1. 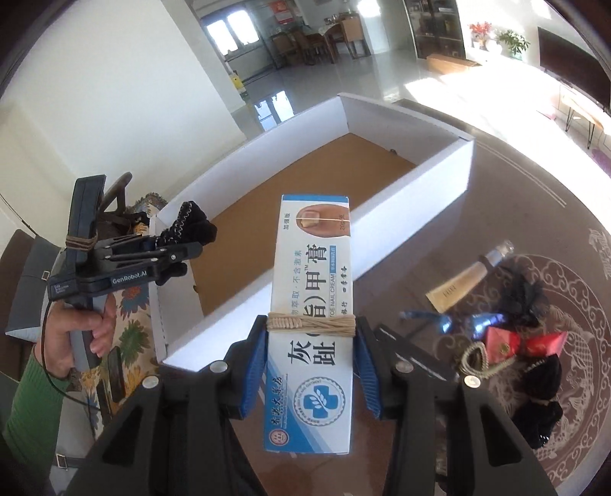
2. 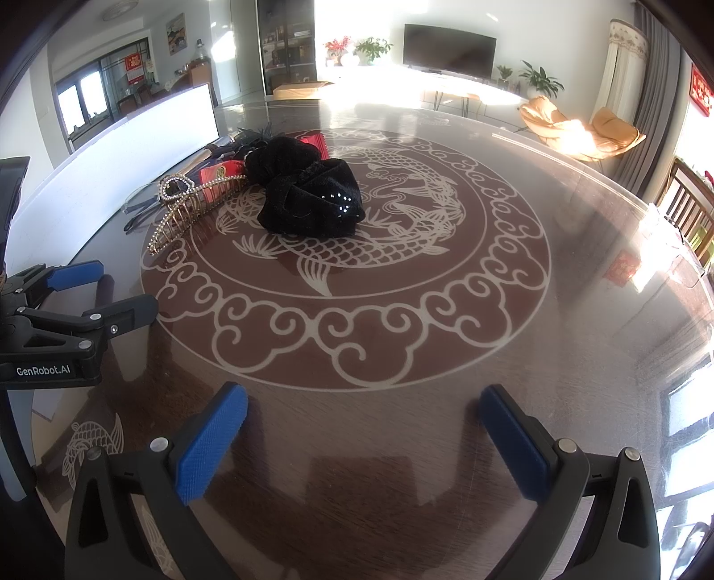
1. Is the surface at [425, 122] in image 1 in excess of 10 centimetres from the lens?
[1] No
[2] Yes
[2]
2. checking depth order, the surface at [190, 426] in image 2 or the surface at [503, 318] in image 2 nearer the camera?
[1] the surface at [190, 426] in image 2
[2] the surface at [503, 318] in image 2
[1]
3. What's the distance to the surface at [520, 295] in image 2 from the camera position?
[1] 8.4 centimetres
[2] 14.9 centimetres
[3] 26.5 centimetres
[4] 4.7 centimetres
[2]
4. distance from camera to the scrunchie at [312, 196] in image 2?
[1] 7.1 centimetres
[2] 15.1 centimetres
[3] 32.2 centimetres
[2]
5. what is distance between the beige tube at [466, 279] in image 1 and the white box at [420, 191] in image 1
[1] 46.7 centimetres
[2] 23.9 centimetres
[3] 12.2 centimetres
[3]
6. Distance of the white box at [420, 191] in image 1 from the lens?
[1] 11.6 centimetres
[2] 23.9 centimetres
[2]
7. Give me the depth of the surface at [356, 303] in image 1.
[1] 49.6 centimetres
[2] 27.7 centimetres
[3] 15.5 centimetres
[2]
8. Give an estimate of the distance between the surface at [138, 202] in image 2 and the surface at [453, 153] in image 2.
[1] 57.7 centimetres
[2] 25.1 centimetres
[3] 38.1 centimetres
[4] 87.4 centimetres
[3]
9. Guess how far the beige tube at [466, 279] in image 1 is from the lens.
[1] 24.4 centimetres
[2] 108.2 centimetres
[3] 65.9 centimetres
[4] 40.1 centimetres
[1]
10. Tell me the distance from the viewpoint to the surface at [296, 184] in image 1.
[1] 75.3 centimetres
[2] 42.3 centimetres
[2]
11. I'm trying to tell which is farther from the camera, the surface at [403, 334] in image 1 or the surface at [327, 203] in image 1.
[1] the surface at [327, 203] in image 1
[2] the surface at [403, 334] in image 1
[2]
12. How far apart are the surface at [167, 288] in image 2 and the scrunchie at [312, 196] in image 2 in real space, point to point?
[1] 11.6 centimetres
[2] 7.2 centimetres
[1]
